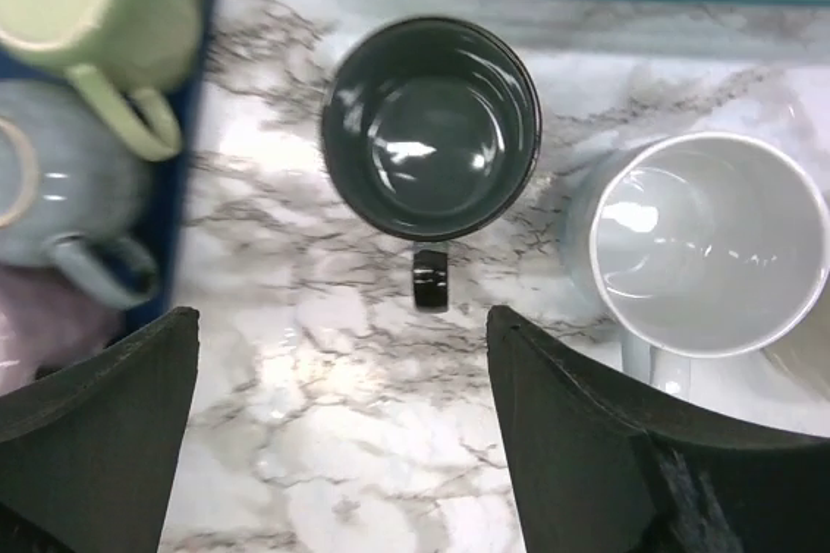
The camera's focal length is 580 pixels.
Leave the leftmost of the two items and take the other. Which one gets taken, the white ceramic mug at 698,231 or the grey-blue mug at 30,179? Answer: The white ceramic mug.
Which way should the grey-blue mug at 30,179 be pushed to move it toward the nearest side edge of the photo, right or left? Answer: Left.
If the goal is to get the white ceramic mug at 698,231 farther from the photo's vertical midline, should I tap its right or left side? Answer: Left.
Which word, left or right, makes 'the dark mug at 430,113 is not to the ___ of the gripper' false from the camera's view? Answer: Right.
